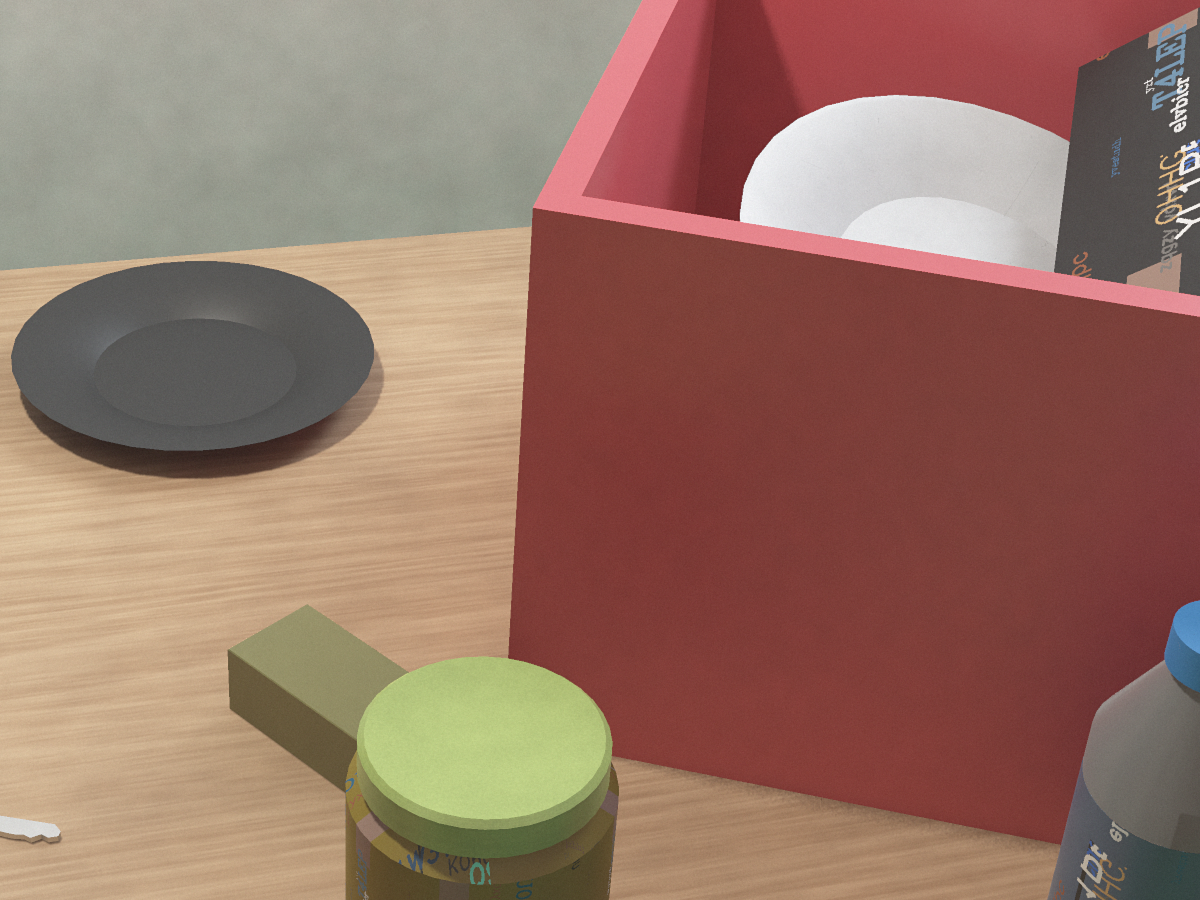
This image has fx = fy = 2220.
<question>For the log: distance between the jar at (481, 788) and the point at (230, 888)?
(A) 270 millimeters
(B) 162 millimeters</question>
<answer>B</answer>
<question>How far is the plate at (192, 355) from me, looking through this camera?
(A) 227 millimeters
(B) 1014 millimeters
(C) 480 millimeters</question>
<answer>B</answer>
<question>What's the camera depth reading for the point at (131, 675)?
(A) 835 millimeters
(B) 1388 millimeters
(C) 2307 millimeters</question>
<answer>A</answer>
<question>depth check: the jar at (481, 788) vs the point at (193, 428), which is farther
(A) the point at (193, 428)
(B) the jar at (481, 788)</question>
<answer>A</answer>
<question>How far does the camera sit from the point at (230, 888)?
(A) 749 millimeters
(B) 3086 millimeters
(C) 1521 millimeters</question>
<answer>A</answer>
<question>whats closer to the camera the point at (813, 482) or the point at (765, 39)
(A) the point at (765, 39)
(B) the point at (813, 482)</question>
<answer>B</answer>
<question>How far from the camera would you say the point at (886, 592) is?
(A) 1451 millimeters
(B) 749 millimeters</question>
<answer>B</answer>
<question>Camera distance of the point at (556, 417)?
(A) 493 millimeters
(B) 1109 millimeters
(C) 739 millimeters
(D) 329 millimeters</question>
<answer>C</answer>
